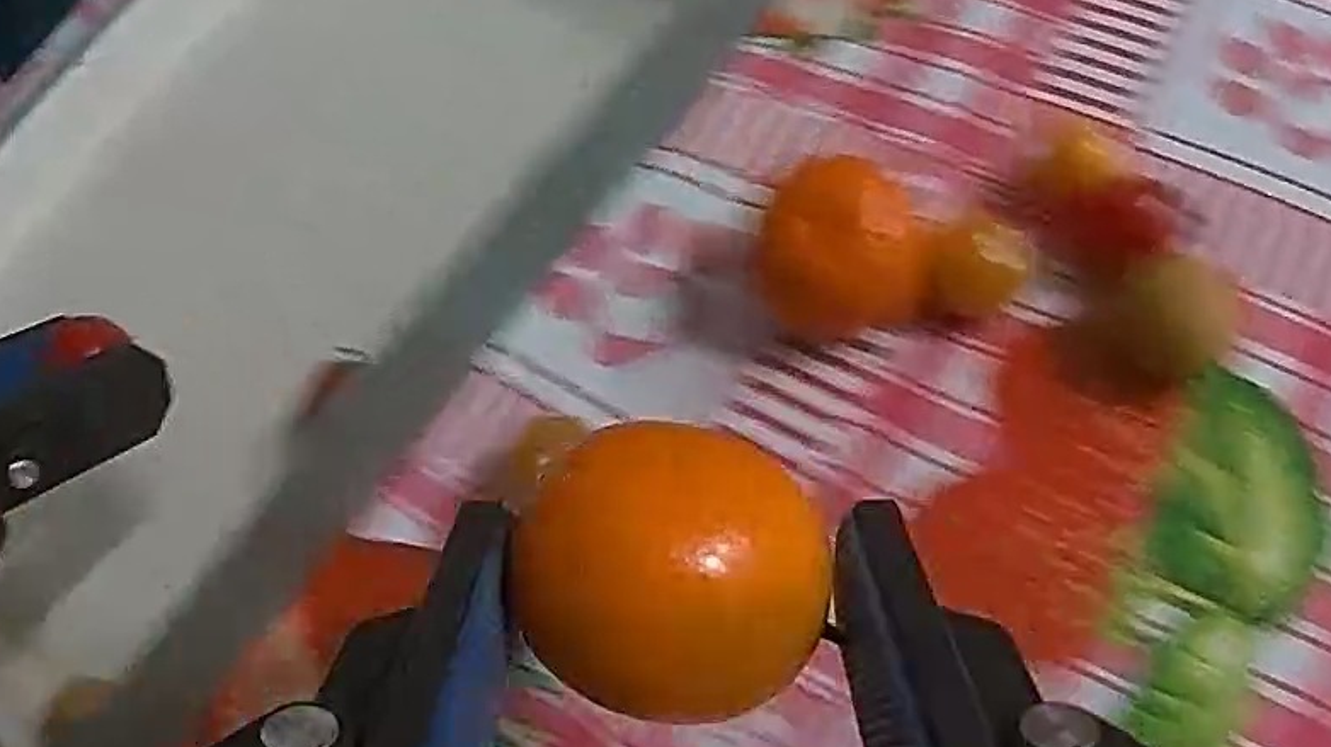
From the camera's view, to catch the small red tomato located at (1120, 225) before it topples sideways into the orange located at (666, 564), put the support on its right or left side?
left

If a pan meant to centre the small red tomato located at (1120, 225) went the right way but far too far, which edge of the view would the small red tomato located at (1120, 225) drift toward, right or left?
left

